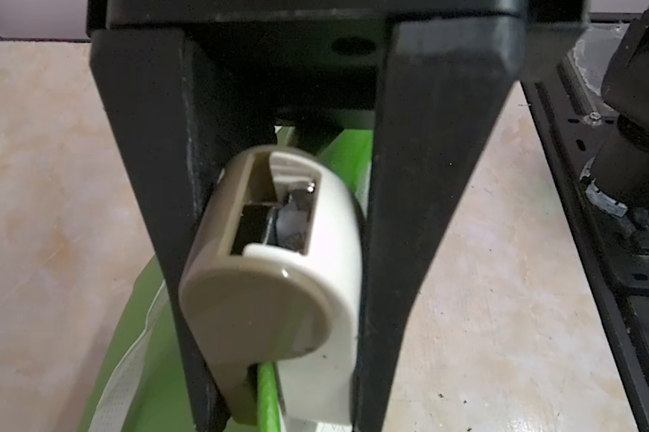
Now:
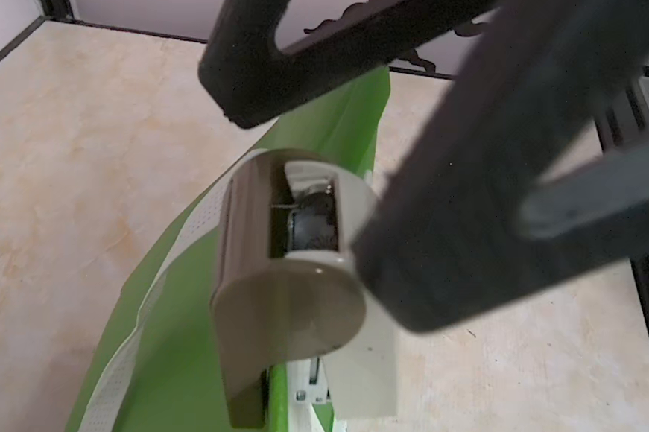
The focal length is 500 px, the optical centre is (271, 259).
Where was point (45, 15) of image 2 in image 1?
out of view
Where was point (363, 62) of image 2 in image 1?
moved
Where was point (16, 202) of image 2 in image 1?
out of view
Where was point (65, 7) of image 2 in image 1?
out of view
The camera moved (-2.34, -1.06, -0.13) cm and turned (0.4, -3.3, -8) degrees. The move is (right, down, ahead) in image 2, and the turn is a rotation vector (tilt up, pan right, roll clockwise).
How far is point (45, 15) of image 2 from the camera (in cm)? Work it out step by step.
Same point in image 1: out of view, so can't triangulate
Depth by eye ~ 77.8 cm
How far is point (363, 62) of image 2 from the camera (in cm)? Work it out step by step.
Same point in image 1: it moved, so can't triangulate
Depth by eye ~ 10.7 cm
